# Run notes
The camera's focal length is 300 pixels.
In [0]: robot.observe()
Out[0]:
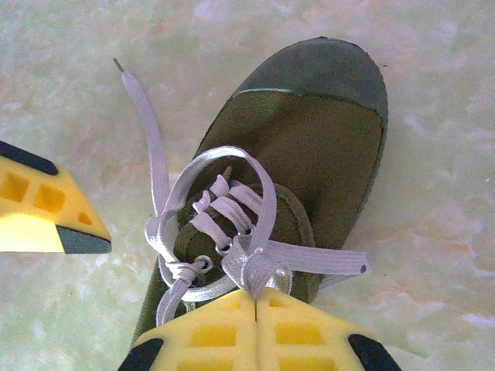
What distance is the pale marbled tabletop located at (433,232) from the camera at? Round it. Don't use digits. sixteen centimetres
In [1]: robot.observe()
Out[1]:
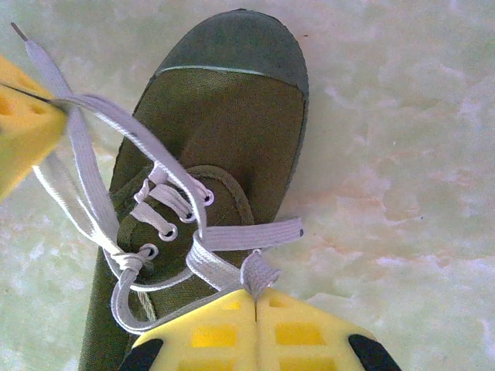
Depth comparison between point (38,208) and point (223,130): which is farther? point (38,208)
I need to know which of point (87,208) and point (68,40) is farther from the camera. point (68,40)
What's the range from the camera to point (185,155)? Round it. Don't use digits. fifteen centimetres
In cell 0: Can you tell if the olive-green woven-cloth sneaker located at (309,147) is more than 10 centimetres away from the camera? yes
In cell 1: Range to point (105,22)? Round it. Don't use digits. twenty-two centimetres
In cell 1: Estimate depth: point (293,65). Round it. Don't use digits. sixteen centimetres
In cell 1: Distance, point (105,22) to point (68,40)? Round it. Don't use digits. three centimetres
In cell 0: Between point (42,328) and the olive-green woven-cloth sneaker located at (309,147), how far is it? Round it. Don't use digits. twenty-five centimetres
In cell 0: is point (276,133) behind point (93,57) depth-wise no
